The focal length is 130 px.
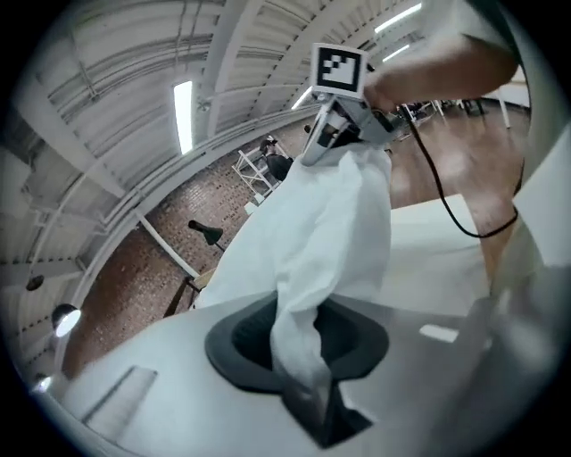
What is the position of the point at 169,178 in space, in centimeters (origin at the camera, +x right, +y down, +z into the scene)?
(-239.4, -94.7, 209.5)

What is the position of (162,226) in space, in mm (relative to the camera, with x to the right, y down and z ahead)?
(-2376, 17, 2003)

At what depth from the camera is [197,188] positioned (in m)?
2.43

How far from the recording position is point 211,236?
73.1cm

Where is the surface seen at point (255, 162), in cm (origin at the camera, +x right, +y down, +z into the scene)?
(-82.6, -155.1, 312.4)

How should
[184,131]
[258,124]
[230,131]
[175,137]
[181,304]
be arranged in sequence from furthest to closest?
[258,124]
[230,131]
[181,304]
[175,137]
[184,131]

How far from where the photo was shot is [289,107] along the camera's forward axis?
3.80 metres

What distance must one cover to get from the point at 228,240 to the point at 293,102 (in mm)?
4737

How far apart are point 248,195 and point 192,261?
1.84m

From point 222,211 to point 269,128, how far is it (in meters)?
2.89

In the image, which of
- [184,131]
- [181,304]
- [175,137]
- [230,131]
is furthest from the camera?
[230,131]

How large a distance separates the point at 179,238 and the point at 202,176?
1366 mm

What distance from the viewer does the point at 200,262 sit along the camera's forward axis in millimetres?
2298

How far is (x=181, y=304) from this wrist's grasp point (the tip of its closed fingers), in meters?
3.12

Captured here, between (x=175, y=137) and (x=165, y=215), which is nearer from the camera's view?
(x=175, y=137)

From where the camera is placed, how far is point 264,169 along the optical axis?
8.825 feet

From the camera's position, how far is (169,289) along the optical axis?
74.71 inches

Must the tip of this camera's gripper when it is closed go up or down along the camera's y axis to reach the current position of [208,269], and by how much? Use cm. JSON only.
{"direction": "down", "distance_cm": 80.8}

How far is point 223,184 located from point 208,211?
681 millimetres

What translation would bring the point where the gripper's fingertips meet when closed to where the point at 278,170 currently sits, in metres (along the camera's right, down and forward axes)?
(-0.136, -0.751, 1.516)

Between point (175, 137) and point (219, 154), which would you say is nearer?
point (175, 137)

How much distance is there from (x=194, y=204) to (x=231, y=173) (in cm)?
108.3

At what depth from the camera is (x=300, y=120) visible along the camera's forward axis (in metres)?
4.33

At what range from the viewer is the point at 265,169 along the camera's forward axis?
8.874 feet

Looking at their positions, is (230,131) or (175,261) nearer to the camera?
(175,261)

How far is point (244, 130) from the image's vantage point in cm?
285.8
